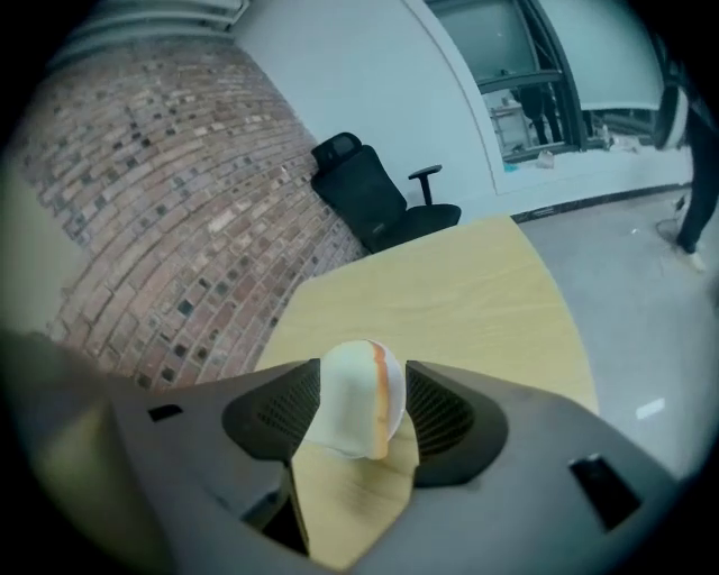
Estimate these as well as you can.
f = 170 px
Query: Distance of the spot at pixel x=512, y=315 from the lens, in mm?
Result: roughly 150 millimeters
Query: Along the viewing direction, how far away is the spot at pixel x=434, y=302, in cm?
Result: roughly 22.6 centimeters
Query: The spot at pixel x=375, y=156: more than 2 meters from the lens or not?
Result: nope
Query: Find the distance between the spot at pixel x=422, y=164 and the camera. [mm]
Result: roughly 1029 millimeters
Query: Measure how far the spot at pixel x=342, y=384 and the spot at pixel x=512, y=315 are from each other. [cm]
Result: roughly 23.2 centimeters
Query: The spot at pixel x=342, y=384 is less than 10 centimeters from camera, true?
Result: nope
